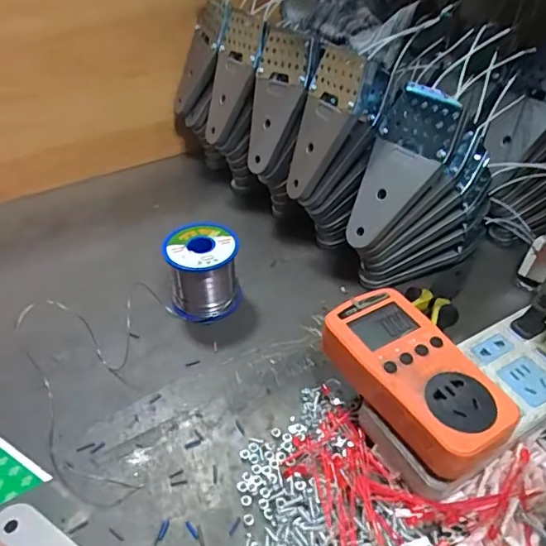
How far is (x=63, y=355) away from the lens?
42.2cm

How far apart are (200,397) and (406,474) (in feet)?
0.534

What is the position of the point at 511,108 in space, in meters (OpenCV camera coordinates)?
(0.228, -0.157, 0.481)

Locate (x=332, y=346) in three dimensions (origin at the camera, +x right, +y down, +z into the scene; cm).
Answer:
(4.1, 5.0, 34.6)

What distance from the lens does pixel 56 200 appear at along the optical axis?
61.7 centimetres

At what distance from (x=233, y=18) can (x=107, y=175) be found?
0.846 feet

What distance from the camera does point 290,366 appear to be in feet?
1.367

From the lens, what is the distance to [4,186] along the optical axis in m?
0.611

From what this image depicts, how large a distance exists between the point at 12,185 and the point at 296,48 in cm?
37.9

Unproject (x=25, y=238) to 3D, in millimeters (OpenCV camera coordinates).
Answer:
(-275, -38, 557)

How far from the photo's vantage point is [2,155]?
1.965 feet

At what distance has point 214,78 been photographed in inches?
23.31

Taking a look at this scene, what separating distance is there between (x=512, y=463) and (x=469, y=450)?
0.068 metres

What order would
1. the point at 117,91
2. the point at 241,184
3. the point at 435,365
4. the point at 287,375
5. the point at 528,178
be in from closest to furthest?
the point at 435,365
the point at 287,375
the point at 528,178
the point at 241,184
the point at 117,91

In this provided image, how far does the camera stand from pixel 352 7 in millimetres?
510

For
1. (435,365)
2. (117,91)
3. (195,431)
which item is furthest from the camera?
(117,91)

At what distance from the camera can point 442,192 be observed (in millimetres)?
435

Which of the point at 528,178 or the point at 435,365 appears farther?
the point at 528,178

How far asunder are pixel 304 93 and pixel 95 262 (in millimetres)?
277

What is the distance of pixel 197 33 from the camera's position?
0.631 m

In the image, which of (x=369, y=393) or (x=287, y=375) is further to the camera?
(x=287, y=375)

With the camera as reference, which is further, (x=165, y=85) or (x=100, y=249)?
(x=165, y=85)

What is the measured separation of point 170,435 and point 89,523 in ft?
0.244
